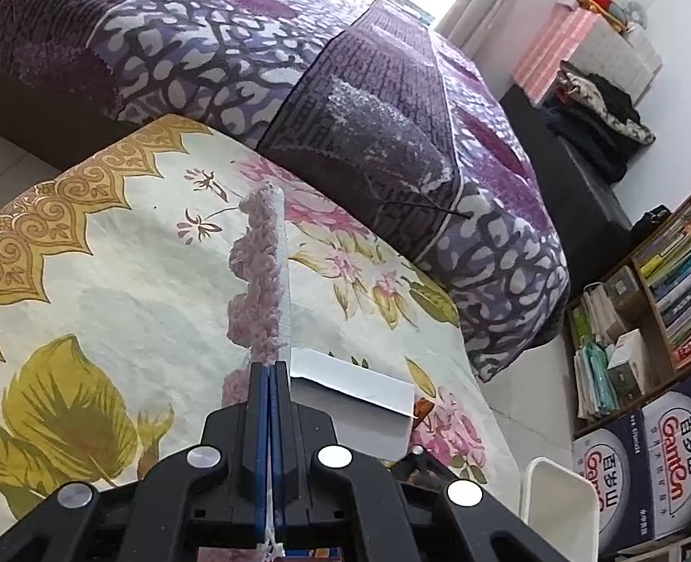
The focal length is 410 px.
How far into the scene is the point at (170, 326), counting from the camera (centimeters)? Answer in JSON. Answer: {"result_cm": 30.3}
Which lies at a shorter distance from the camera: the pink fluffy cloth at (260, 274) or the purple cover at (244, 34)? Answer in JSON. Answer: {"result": "pink fluffy cloth"}
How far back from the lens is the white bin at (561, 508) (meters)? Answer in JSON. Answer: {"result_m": 0.517}
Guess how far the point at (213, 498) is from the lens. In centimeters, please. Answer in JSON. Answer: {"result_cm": 7.0}
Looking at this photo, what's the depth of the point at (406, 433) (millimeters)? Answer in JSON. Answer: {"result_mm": 323}
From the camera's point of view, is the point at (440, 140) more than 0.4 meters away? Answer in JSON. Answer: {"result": true}
